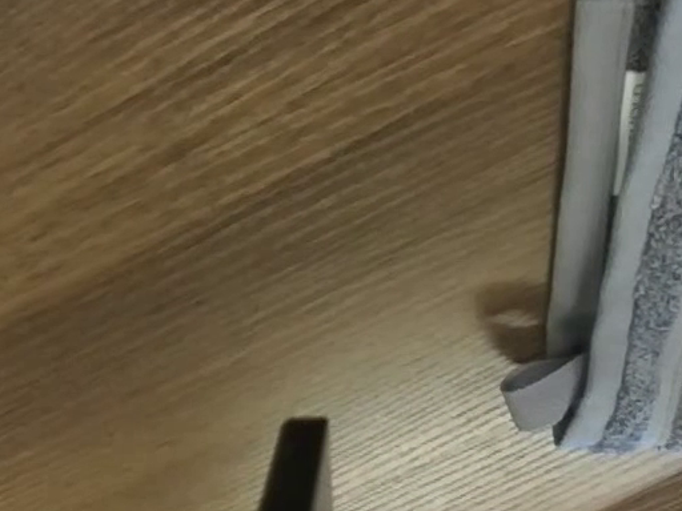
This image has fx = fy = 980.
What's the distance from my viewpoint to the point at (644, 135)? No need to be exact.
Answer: 29 centimetres
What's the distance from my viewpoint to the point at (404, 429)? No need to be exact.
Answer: 37 centimetres
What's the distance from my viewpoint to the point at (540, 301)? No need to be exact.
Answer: 34 centimetres
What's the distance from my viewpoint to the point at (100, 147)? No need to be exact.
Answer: 31 centimetres
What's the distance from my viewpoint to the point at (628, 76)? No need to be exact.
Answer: 29 centimetres
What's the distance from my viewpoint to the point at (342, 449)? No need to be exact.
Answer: 37 centimetres
